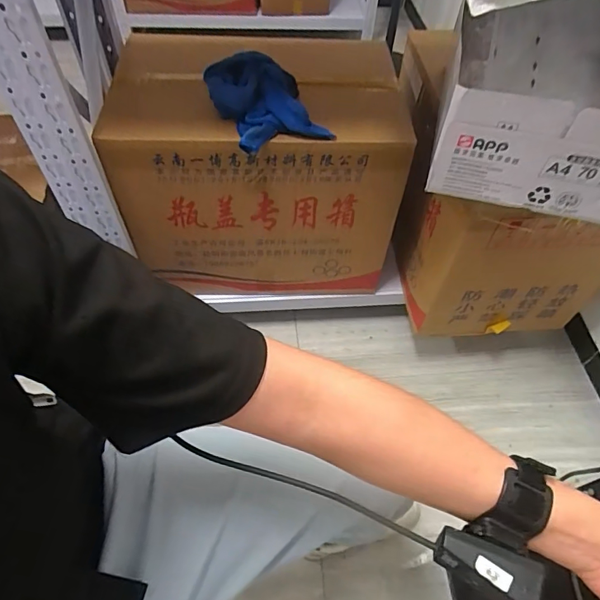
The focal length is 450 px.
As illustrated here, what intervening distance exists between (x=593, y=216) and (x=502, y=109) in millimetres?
241

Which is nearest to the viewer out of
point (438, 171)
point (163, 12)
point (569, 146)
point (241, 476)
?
point (241, 476)

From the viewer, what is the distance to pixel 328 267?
1093 mm

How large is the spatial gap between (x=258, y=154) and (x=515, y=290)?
2.010ft

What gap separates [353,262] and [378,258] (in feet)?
0.201

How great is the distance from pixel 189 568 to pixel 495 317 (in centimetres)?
87.3

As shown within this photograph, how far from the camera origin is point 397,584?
0.921 m

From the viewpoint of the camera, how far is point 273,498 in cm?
49.8

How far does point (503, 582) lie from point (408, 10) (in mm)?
2765

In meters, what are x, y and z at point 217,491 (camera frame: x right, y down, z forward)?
(-0.091, 0.212, 0.494)

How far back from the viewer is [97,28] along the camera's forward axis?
3.290ft

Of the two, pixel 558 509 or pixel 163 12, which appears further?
pixel 163 12

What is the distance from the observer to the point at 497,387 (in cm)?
122.6

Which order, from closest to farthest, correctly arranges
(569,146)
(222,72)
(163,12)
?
(569,146)
(222,72)
(163,12)

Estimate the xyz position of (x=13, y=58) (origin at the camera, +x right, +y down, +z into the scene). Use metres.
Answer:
(-0.414, -0.348, 0.651)

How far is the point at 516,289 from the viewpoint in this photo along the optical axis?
96.3cm

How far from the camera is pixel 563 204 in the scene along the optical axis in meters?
0.682

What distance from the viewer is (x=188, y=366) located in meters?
0.279

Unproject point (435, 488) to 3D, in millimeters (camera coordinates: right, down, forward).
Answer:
(99, 138, 326)

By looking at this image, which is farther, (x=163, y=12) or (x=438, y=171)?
(x=163, y=12)

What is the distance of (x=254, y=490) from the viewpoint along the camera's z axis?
50.0cm

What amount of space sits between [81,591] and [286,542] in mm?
208

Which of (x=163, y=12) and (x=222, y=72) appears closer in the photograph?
(x=222, y=72)
